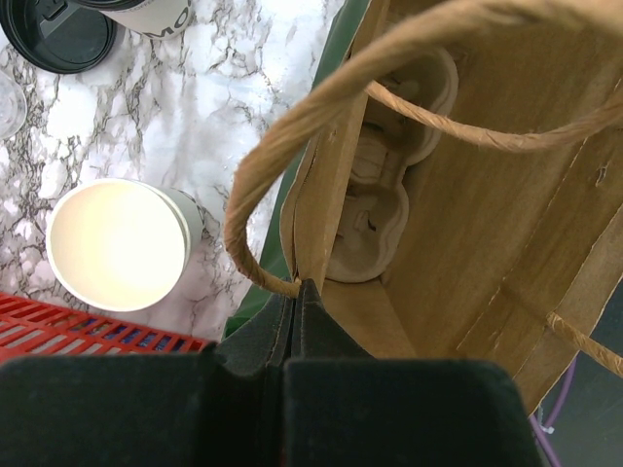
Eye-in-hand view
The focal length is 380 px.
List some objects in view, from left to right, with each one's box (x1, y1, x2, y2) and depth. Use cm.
- black plastic lid: [0, 0, 117, 74], 33.2 cm
- red plastic basket: [0, 293, 207, 363], 31.0 cm
- white paper cup: [46, 179, 203, 311], 25.8 cm

